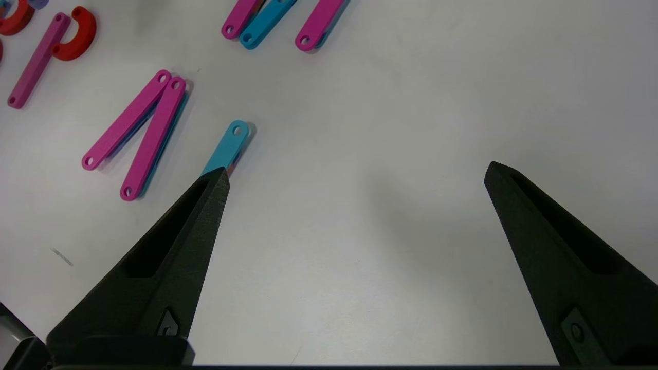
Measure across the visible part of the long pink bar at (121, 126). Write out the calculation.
Physical span ≈ 13.0 cm
Opposite edges: (85, 168), (169, 73)
Span in pixels = √((169 − 85)² + (168 − 73)²) = 127 px
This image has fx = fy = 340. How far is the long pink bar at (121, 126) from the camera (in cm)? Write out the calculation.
Distance = focal length × physical span / span in pixels = 340 × 13.0 / 127 = 34.8 cm
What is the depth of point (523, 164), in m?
0.241
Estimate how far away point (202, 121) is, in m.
0.321
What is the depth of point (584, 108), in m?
0.238
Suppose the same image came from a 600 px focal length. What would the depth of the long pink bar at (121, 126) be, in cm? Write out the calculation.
Distance = focal length × physical span / span in pixels = 600 × 13.0 / 127 = 61.4 cm
